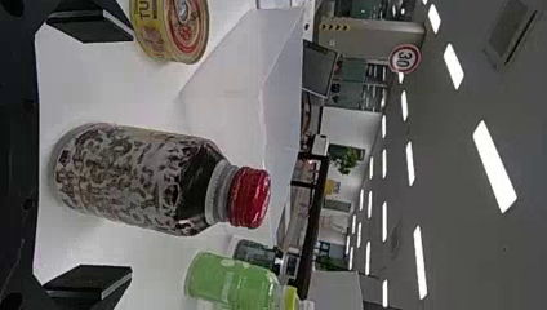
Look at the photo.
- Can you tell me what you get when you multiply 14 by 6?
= 84
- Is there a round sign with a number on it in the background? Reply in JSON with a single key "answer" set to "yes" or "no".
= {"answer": "yes"}
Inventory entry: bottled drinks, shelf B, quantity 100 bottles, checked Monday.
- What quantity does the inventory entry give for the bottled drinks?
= 100 bottles
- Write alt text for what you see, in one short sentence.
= A sideways view of bottles and a can on a white surface in a large room with ceiling lights.
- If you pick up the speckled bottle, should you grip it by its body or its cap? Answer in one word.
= Body
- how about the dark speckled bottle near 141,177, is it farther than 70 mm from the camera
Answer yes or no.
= Yes.
